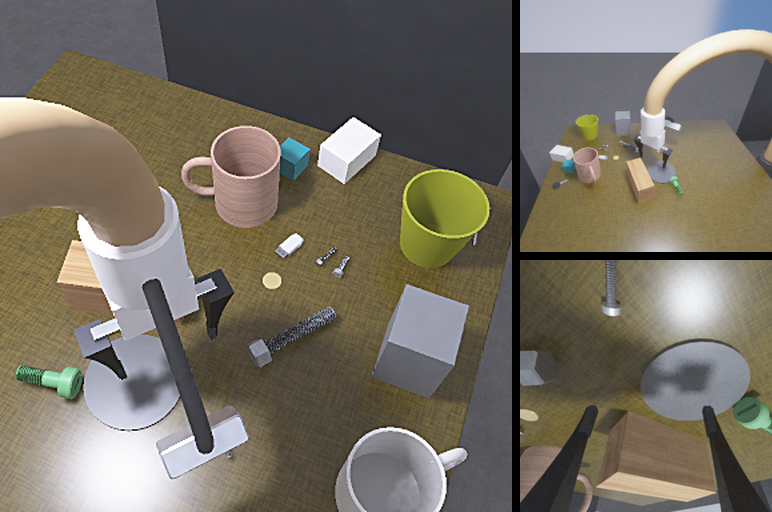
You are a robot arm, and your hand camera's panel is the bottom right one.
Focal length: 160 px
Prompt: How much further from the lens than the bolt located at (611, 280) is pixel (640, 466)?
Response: ~2.5 inches.

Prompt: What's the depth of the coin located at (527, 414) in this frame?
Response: ~7.8 inches.

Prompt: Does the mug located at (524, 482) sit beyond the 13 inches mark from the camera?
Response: No.

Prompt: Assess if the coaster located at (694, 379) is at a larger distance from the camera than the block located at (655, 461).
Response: No.

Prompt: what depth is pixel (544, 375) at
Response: ~5.1 inches.

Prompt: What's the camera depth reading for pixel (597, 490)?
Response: ~16.3 inches.

